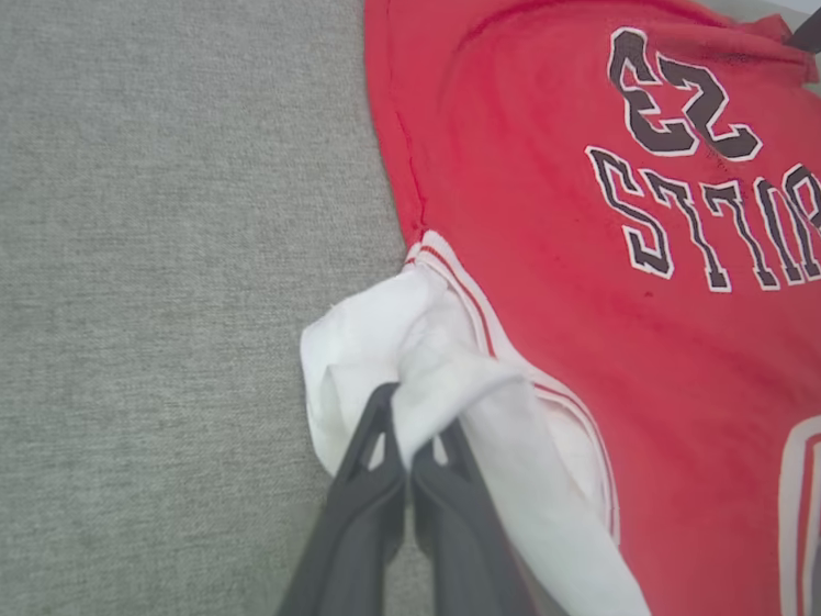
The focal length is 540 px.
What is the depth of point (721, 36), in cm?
32.6
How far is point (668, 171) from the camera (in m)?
0.261
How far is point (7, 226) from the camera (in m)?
0.159
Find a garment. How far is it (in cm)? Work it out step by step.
Position in the image: (729, 359)
Endpoints: (367, 31), (817, 544)
Span in pixels = sqrt((817 - 367)**2 + (544 - 31)**2) = 682 px
True span ~ 28.3 cm
Depth = focal length * true span / span in pixels = 540 * 28.3 / 682 = 22.4 cm
